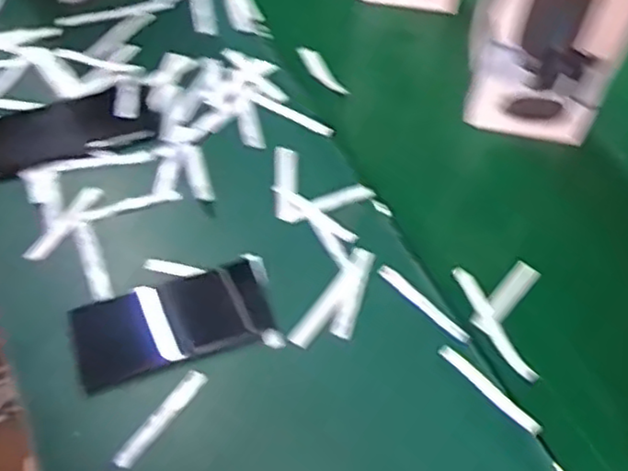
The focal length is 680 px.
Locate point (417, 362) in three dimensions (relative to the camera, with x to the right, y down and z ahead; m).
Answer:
(0.088, 0.108, 0.572)

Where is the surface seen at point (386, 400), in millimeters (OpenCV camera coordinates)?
(61, 139, 569)

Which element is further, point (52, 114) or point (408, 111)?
point (408, 111)

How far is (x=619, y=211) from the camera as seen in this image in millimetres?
723

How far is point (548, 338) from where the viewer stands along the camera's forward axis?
0.74 m

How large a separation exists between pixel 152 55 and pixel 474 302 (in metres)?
0.46

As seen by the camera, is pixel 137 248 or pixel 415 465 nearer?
pixel 415 465

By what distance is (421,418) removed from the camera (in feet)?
1.84

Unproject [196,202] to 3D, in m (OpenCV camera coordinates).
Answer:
(-0.112, -0.031, 0.653)

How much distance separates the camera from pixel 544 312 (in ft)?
2.46

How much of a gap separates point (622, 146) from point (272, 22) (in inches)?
58.47

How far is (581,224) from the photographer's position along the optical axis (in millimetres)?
746

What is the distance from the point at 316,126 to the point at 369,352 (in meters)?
0.26

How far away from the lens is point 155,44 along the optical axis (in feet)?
2.60

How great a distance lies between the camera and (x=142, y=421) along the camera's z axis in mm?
536

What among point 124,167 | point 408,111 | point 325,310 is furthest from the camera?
point 408,111

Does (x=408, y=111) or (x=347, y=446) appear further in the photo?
(x=408, y=111)

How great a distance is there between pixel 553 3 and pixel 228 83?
0.34m

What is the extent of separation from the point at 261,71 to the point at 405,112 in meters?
0.27

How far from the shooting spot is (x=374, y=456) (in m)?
0.56

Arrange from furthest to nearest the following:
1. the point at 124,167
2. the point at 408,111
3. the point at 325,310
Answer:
the point at 408,111, the point at 124,167, the point at 325,310

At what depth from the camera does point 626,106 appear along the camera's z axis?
0.72 m

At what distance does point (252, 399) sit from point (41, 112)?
386 mm
